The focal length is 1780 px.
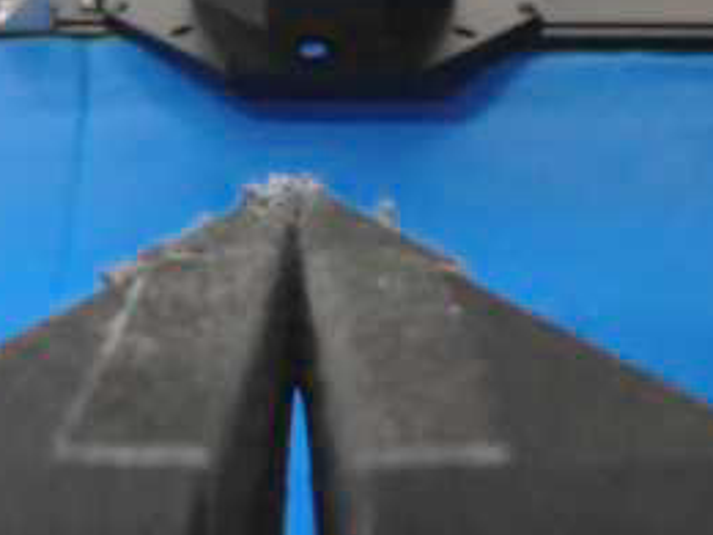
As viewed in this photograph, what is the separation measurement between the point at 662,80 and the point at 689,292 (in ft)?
0.55

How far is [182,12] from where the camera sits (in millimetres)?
802

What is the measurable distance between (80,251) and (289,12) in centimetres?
16.7

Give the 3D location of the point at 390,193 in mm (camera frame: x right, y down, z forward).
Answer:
(14, -30, 720)

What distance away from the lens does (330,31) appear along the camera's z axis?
789 millimetres

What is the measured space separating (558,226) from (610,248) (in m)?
0.02

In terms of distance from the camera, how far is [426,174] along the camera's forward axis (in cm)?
73.3

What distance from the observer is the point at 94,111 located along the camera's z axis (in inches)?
30.26

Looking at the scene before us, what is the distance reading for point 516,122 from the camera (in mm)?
772

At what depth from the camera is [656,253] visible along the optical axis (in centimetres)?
68.9

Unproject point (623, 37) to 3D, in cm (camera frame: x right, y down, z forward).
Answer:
(12.5, -10.8, 83.4)

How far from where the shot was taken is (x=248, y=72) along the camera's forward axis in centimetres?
76.0

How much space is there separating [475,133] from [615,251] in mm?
100

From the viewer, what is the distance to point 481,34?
79.6 centimetres

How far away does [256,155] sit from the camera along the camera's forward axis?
2.432 feet

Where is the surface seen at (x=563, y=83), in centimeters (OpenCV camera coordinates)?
(9.3, -8.3, 80.2)
